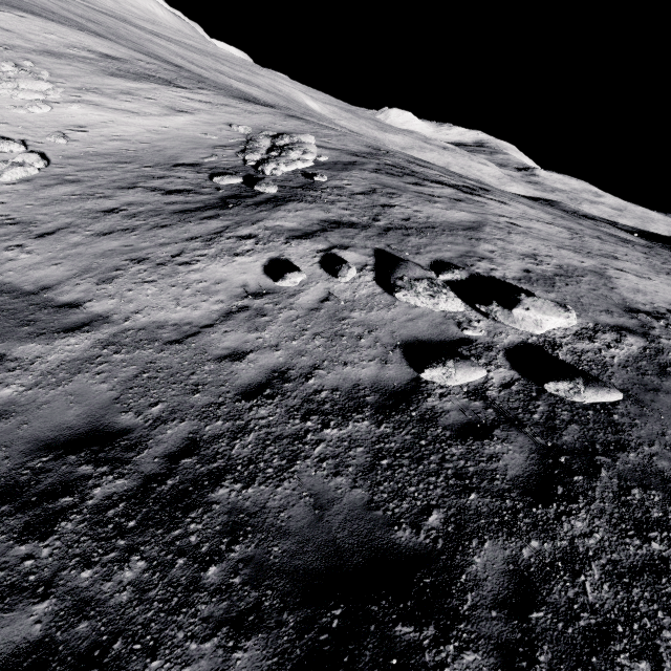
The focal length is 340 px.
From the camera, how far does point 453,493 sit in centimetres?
420

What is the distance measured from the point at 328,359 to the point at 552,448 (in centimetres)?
366

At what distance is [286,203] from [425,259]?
5045mm

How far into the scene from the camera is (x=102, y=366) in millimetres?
6000

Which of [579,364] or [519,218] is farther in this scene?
[519,218]

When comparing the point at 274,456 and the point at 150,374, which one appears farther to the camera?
the point at 150,374

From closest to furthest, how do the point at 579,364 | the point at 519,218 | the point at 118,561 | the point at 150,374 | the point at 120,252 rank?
the point at 118,561 < the point at 150,374 < the point at 579,364 < the point at 120,252 < the point at 519,218

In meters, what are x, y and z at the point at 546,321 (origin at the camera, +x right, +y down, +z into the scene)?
(4.21, -0.28, 6.69)

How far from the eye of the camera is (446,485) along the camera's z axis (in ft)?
14.0

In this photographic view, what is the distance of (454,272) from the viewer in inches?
321

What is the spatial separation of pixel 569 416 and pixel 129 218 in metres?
12.3

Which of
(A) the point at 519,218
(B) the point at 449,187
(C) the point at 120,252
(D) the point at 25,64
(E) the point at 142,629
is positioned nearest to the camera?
(E) the point at 142,629

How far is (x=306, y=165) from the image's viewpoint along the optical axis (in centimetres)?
1368

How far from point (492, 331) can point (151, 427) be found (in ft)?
20.7

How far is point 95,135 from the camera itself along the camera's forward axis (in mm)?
15375

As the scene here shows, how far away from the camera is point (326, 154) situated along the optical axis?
54.8ft

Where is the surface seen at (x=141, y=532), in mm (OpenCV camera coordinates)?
(-2227, 2251, 3842)

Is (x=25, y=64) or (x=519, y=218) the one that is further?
(x=25, y=64)

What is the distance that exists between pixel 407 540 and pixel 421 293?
4.88 meters

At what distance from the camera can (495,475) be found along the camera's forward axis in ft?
14.4

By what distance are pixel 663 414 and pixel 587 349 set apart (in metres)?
1.65

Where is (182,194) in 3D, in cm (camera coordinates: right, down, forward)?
(-537, -496, 1181)

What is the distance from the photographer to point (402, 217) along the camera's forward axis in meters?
11.4
